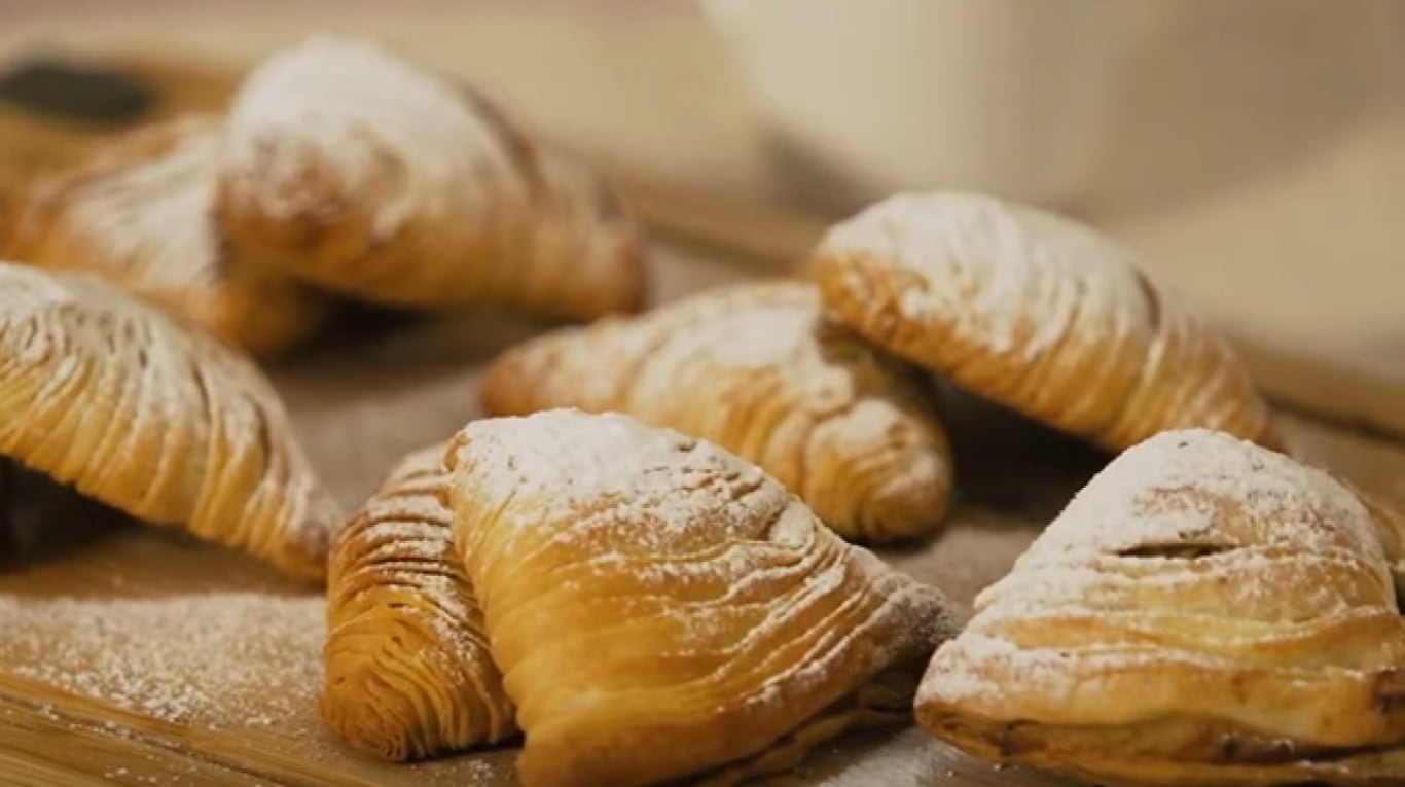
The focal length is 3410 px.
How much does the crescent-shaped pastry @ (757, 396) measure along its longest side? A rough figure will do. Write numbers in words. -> One hundred millimetres.
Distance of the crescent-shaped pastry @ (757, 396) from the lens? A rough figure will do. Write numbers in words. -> Seven hundred forty-six millimetres.
